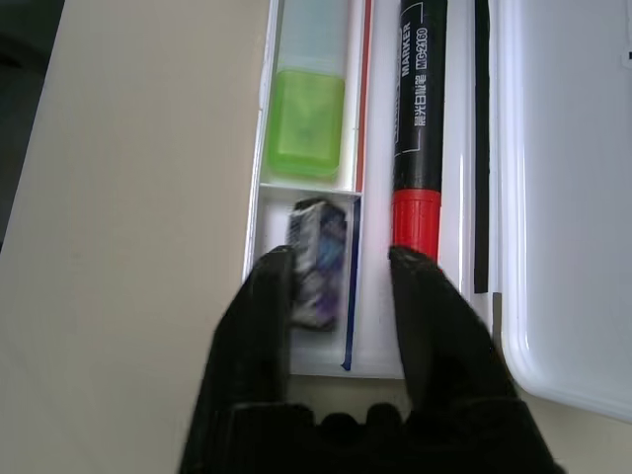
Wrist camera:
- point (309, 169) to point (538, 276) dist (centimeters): 8.5
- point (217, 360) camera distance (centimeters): 7.7
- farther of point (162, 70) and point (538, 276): point (162, 70)
